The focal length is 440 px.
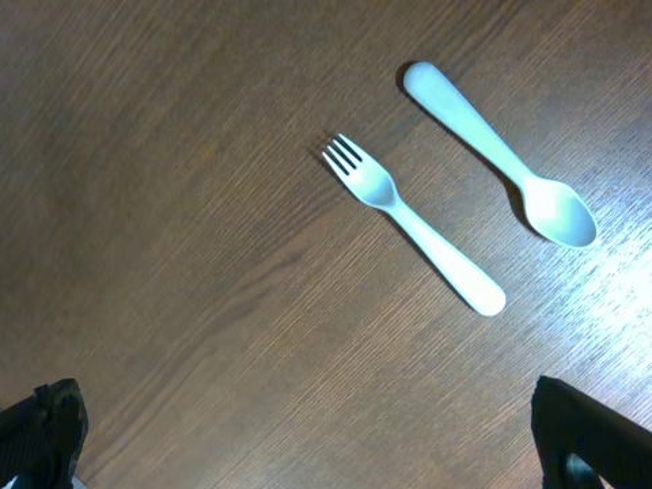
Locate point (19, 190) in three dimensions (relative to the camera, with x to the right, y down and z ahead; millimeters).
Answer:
(-222, -39, 304)

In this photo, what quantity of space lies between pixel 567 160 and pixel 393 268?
0.433 ft

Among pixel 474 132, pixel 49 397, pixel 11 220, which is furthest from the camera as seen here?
pixel 11 220

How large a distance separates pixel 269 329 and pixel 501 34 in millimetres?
248

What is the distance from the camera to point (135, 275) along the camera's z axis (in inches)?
12.30

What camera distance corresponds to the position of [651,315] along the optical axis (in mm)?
311

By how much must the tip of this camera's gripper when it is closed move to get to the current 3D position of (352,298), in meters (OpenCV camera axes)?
(0.024, 0.003, 0.218)

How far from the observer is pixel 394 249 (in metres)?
0.306

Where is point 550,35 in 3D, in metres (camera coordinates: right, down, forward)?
(0.141, -0.131, 0.283)

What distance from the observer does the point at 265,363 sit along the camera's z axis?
32.1 cm

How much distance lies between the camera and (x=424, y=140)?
0.295 metres

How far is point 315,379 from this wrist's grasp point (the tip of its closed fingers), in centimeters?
23.7

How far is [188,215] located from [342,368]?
0.156 m

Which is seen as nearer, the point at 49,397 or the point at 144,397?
the point at 49,397

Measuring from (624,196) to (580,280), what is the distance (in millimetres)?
61

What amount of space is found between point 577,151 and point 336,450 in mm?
268

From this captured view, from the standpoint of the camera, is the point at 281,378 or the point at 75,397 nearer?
the point at 75,397

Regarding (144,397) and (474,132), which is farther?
(144,397)

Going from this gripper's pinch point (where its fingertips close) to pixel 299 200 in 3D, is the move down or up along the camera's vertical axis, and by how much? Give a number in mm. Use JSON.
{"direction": "up", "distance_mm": 65}

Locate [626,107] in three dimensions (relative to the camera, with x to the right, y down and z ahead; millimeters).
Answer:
(190, -87, 290)

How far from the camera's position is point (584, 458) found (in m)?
0.081

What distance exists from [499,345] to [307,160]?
7.30 inches

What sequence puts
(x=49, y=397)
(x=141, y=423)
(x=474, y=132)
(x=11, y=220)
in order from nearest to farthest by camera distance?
(x=49, y=397) < (x=474, y=132) < (x=11, y=220) < (x=141, y=423)

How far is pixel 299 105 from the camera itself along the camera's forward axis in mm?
292

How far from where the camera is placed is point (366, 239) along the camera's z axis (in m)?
0.305

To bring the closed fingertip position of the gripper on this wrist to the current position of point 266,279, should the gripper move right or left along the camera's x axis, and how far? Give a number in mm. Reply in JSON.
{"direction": "left", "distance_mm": 36}

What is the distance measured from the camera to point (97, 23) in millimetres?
285
